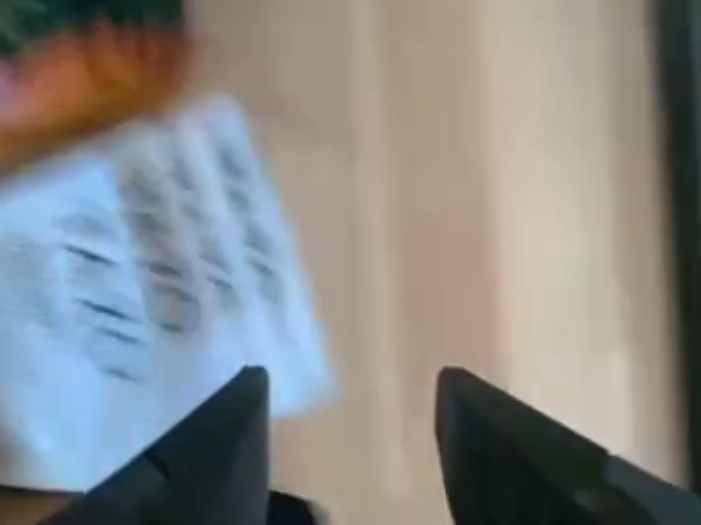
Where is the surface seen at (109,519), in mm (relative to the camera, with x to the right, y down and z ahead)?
(-22, 23, 57)

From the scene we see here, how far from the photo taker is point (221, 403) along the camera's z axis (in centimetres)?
8.7

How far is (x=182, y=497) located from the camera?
6.3cm

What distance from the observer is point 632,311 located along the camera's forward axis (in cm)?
30.8

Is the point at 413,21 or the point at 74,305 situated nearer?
the point at 74,305

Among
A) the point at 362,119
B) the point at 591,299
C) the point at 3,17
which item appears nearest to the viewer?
the point at 3,17

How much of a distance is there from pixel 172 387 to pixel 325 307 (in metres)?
0.101

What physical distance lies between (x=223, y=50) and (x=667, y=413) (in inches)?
10.00

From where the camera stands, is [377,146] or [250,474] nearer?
[250,474]

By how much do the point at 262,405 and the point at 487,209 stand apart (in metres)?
0.193

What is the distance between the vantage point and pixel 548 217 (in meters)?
0.285

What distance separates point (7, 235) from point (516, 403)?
0.110 meters

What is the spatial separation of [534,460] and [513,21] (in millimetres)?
238

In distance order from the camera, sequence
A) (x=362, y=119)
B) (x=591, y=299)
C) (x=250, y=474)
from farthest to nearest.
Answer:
1. (x=591, y=299)
2. (x=362, y=119)
3. (x=250, y=474)

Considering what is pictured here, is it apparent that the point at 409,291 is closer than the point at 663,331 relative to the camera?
Yes

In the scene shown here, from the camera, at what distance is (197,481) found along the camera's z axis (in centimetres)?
6.6

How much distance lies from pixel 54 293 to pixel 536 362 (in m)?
0.202

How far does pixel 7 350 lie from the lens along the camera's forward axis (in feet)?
0.466

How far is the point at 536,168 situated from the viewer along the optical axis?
28.2cm

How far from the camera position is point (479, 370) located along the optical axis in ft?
0.869

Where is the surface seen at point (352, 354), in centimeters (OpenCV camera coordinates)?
(0.0, 3.3, 23.6)

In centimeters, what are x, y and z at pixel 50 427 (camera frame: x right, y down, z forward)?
(-6.8, 3.7, 14.2)

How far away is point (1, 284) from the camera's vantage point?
0.462 feet
